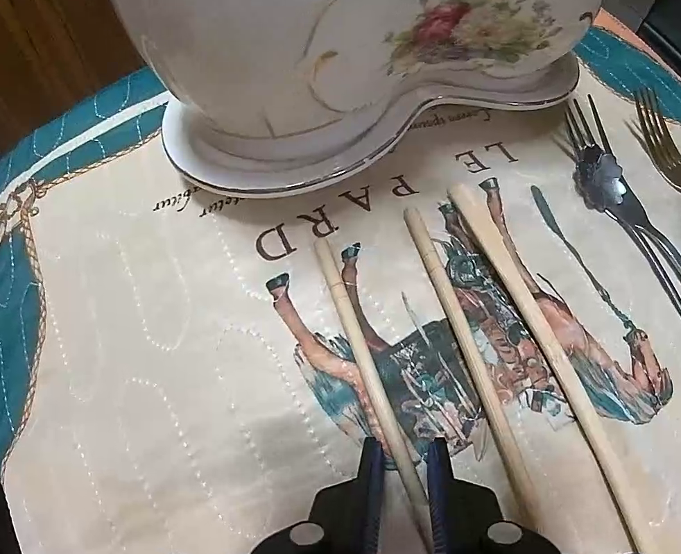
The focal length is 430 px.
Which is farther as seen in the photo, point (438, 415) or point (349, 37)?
point (438, 415)

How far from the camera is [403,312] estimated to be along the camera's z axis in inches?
5.43

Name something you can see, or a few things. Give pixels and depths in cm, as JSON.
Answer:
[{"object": "white floral ceramic utensil holder", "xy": [351, 14], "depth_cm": 9.0}, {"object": "printed cloth", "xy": [130, 347], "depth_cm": 13.7}]

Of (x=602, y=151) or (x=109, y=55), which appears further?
(x=109, y=55)

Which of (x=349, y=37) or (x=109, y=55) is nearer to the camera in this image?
(x=349, y=37)

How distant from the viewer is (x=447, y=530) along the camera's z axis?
74 mm

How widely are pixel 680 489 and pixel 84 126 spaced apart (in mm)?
306

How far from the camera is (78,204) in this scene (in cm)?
16.5

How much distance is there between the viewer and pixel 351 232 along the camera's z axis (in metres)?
0.15

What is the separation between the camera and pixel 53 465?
4.72 inches

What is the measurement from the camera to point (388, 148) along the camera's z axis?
0.14 metres

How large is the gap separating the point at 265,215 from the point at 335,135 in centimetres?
3.9

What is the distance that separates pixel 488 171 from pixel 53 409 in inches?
7.58

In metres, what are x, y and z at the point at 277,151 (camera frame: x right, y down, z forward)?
(-0.022, -0.042, 0.139)

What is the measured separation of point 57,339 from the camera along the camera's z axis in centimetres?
14.0

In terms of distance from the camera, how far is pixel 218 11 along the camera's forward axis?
0.265 ft

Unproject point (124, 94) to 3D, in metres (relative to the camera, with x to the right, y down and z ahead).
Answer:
(-0.115, -0.100, 0.191)

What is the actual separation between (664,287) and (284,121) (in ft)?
0.51
